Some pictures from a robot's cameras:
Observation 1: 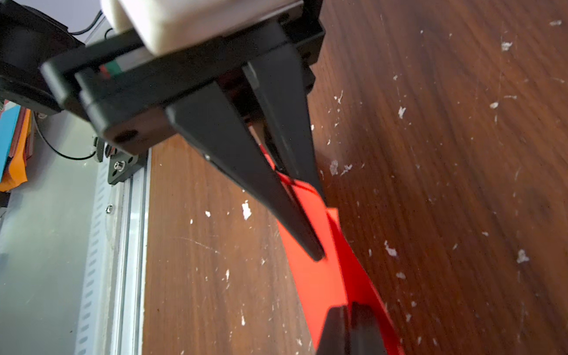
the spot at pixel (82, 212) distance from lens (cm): 46
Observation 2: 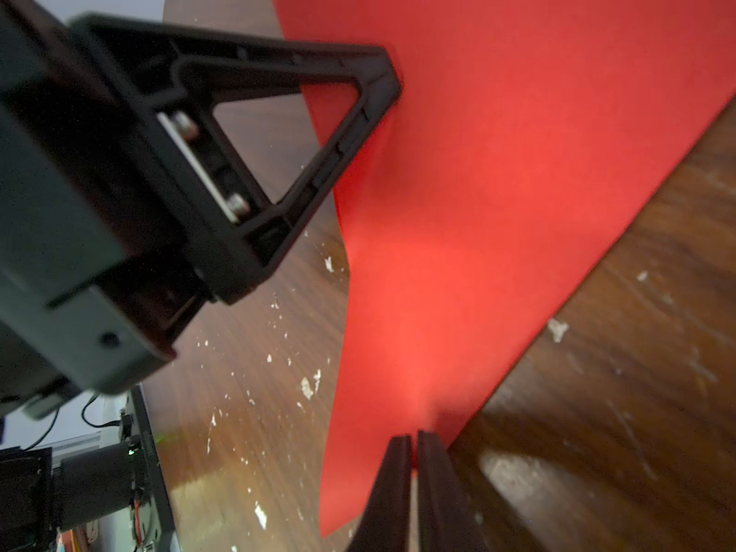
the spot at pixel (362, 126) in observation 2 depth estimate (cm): 11
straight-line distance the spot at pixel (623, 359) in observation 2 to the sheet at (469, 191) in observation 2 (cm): 6
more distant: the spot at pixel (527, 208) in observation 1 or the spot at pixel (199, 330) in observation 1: spot at pixel (199, 330) in observation 1
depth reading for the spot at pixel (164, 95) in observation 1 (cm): 11
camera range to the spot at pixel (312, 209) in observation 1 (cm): 12
